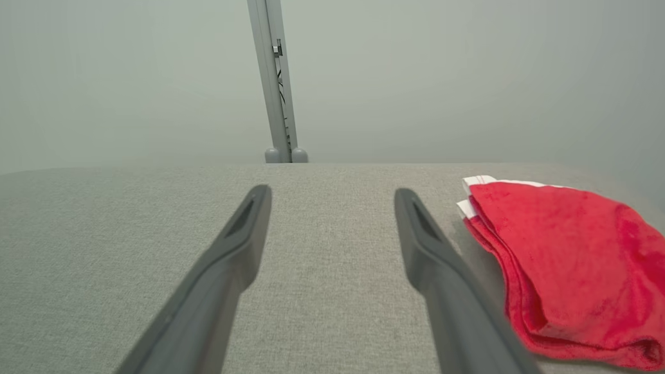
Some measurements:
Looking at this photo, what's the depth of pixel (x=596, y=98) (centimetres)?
62.4

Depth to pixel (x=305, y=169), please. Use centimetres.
45.6

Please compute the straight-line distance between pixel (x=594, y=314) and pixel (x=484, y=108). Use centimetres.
55.3

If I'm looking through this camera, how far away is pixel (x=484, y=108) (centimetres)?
66.7

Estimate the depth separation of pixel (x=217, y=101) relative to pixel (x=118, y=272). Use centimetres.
43.2

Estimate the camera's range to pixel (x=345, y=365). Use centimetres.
21.6

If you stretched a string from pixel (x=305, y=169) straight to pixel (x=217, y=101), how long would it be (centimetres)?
39.7

